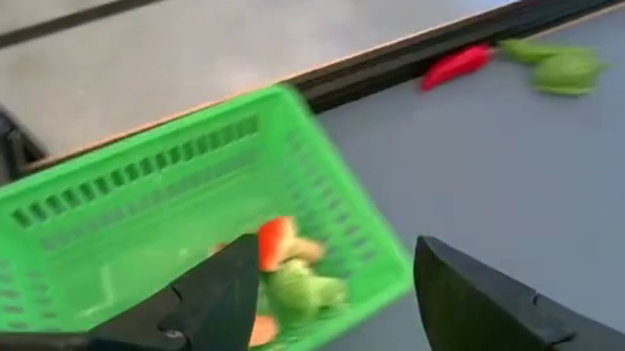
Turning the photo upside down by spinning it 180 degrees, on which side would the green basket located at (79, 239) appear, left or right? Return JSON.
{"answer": "right"}
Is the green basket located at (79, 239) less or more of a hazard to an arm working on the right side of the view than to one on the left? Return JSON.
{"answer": "less"}
